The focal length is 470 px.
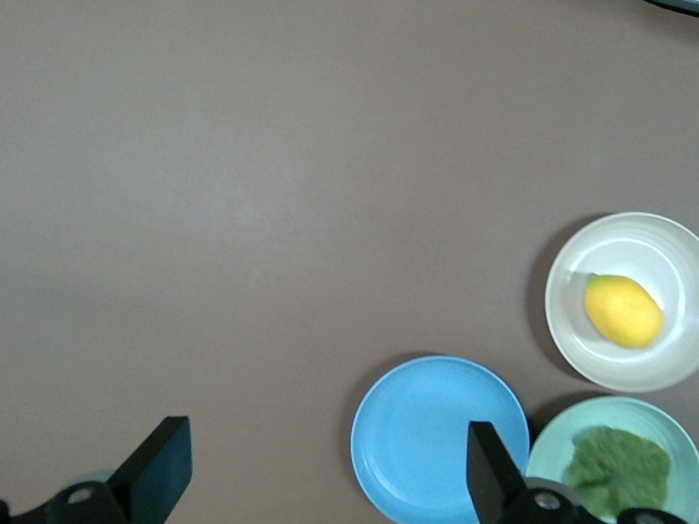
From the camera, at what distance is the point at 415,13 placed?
1.790ft

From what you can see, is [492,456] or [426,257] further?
[426,257]

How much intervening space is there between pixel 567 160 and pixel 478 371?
0.264 m

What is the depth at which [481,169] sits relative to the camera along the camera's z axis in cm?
54.1

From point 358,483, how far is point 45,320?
0.414 metres

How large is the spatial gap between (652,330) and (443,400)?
23.6cm

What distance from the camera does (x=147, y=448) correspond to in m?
0.126

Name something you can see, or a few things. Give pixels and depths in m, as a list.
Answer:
- lettuce (619, 468): 0.519 m
- mint plate (693, 461): 0.511 m
- beige plate (686, 258): 0.517 m
- lemon (624, 311): 0.488 m

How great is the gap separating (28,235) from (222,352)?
269 millimetres

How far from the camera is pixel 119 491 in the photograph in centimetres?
11.3

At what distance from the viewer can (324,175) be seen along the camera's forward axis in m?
0.547

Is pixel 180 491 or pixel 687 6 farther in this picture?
pixel 687 6

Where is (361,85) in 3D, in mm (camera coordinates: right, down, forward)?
(14, -205, 547)

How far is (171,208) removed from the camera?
553mm

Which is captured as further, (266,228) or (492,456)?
(266,228)

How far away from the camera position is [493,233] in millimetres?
540

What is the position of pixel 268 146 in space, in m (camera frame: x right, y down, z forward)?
(-0.094, -0.135, 0.550)

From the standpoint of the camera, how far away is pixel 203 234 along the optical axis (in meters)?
0.551
